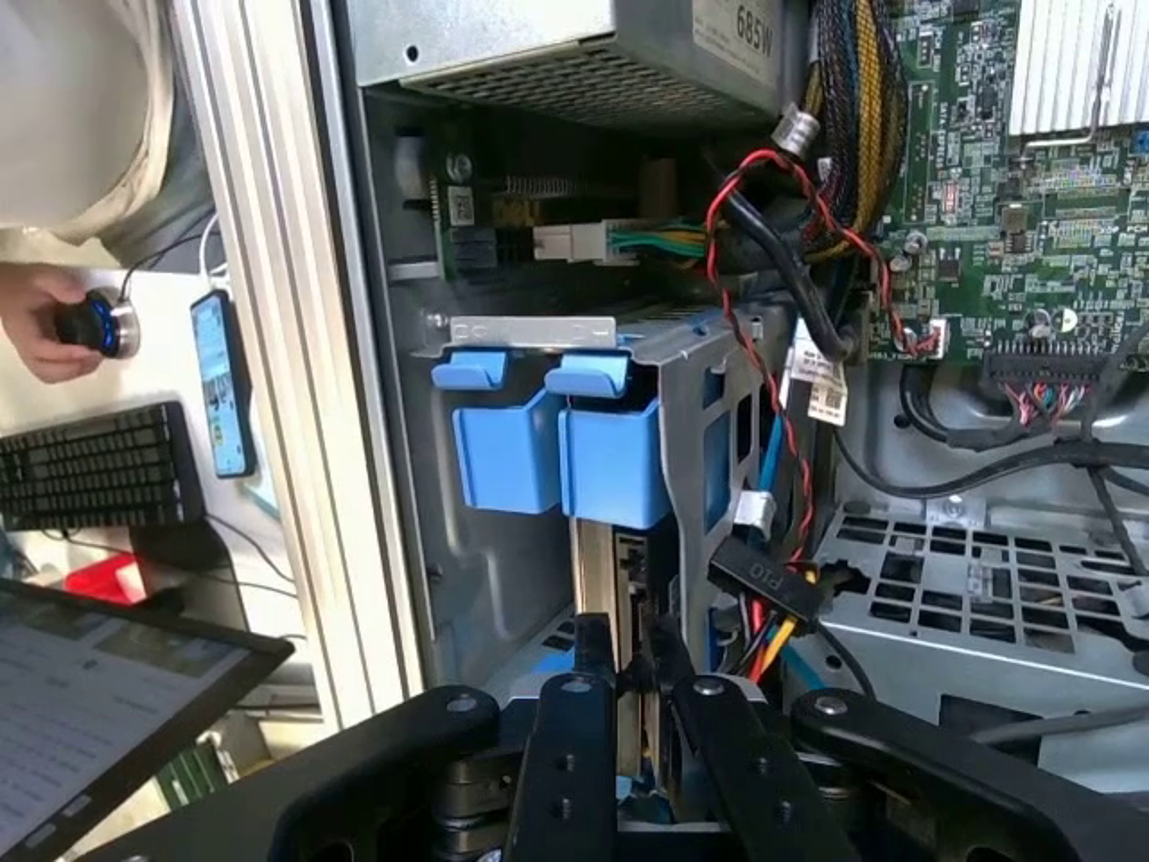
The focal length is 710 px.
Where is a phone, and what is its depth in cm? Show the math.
Pixel: (225, 381)
Edge pixels: (211, 293), (239, 476)
Size in pixels = √((239 − 211)² + (476 − 293)²) = 185 px
True size ≈ 16.2 cm
Distance from the camera = focal length × true size ÷ size in pixels = 710 × 16.2 ÷ 185 = 62.2 cm
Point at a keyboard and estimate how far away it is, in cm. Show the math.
Pixel: (114, 467)
Edge pixels: (86, 419), (104, 525)
Size in pixels = √((104 − 86)² + (525 − 419)²) = 108 px
True size ≈ 11.7 cm
Distance from the camera = focal length × true size ÷ size in pixels = 710 × 11.7 ÷ 108 = 76.9 cm
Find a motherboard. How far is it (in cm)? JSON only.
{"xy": [1015, 246], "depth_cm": 22.4}
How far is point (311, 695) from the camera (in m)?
0.681
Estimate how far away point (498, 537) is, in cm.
22.6
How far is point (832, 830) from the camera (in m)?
0.074
